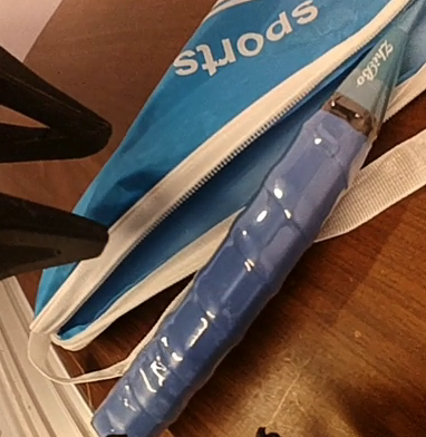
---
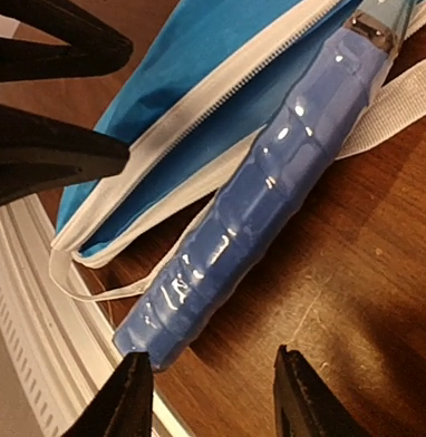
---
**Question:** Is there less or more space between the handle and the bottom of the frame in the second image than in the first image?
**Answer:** More.

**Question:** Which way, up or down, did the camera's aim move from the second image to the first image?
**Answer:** Up.

